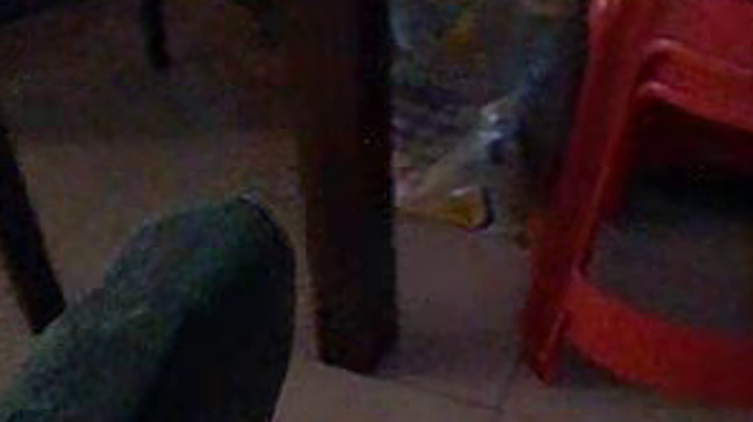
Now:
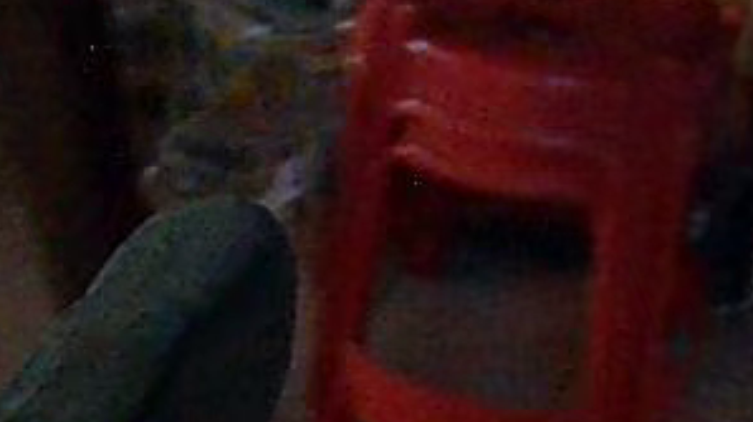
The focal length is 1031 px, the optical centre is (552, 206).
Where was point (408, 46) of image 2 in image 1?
out of view
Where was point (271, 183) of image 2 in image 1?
[476, 124]
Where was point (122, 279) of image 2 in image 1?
on the gripper
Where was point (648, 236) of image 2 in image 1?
out of view
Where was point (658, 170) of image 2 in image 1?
out of view
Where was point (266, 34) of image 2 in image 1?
out of view
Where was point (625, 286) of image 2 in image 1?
out of view
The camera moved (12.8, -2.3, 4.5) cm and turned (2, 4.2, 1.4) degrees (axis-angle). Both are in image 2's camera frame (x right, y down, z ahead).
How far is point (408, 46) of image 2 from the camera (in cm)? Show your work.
Match in image 1: out of view, so can't triangulate
Depth ≈ 76.1 cm
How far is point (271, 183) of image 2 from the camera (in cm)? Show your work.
Match in image 1: (476, 124)
Lens distortion: small
Without the rotation = (476, 124) rotated by (-2, -4.2, -1.4) degrees = (398, 162)
Disparity in x = 398 - 271 = 127 px
Pixels from centre = 398 - 552 = -154 px
Depth = (focal length · move right - pixels from centre · move ahead) / disparity = (1031 · 12.8 - (-154) · 4.5) / 127 = (13196.8 - (-693)) / 127 = 13889.8 / 127 = 109.4 cm
